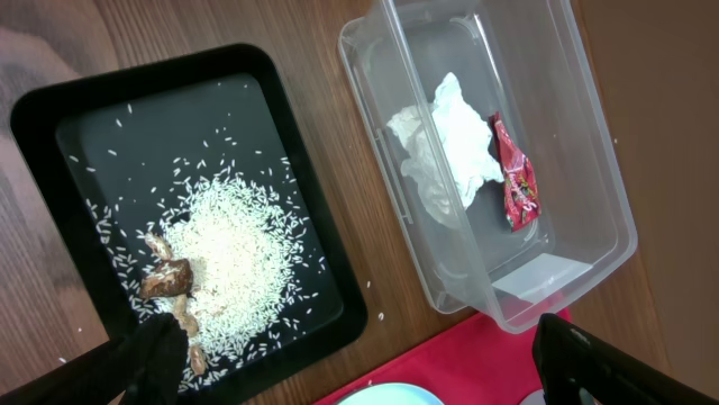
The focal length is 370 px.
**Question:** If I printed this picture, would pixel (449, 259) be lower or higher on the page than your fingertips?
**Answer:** higher

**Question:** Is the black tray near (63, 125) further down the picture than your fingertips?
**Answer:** no

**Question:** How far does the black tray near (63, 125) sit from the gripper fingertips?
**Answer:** 31.7 cm

